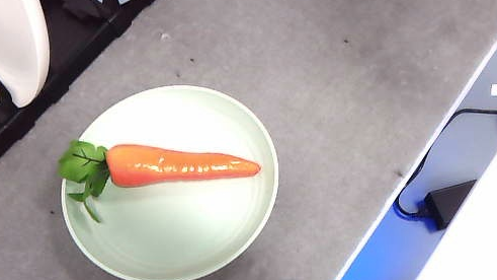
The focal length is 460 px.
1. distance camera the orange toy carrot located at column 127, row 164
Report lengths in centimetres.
41.8 cm
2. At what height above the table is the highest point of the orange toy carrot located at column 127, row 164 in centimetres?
3.9 cm
